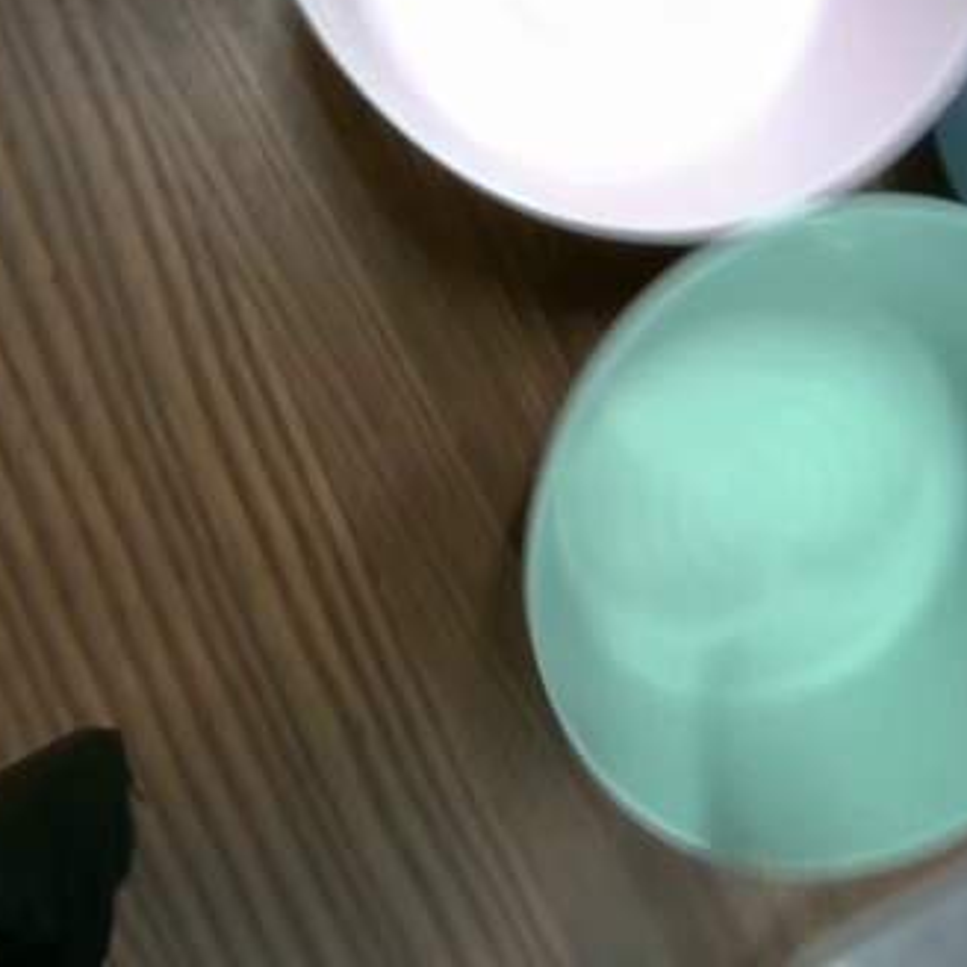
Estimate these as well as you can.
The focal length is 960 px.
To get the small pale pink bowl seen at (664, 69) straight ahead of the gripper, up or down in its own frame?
Up
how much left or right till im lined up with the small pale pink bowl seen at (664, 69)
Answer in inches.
0.7 inches right
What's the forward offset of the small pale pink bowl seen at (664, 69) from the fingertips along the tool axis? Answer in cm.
Roughly 12.9 centimeters
